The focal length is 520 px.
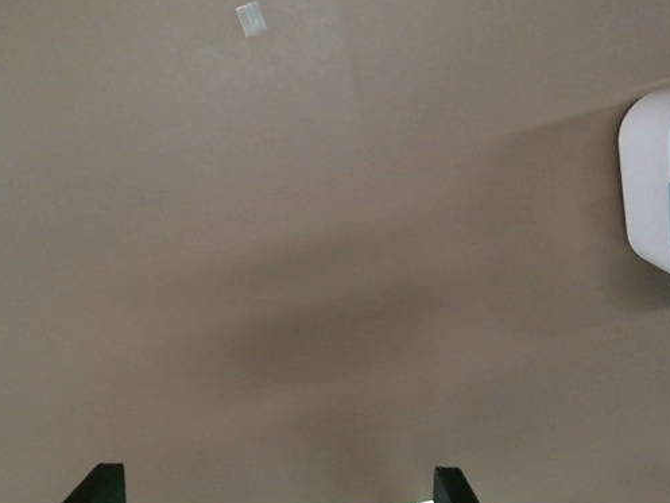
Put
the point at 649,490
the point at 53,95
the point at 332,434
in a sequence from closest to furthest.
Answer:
the point at 53,95
the point at 332,434
the point at 649,490

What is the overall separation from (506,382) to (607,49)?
1.310 ft

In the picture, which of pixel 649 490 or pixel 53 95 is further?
pixel 649 490

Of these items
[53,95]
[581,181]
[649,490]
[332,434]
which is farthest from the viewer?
[649,490]

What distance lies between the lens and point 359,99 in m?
0.57

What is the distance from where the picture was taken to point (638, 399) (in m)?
0.69

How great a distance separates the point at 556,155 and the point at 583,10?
0.15 metres

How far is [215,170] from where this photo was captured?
0.58 meters

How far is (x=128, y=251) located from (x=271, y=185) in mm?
184

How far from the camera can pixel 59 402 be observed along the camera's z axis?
637 mm

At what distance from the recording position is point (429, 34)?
22.14 inches

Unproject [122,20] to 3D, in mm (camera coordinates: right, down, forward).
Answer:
(-219, -237, 539)

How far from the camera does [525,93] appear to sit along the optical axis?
583 mm

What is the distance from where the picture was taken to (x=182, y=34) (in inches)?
21.51

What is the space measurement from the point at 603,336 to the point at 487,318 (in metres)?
0.15

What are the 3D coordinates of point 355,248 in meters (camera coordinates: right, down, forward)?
(0.023, -0.002, 0.613)

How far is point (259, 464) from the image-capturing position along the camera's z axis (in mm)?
676

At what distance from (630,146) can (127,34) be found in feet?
1.77

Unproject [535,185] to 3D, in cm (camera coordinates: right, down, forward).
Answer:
(22.8, -7.4, 60.8)

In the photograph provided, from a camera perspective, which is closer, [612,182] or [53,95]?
[53,95]

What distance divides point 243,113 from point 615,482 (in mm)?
691

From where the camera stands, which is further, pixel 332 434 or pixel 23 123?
pixel 332 434

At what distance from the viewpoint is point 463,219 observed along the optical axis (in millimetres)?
613
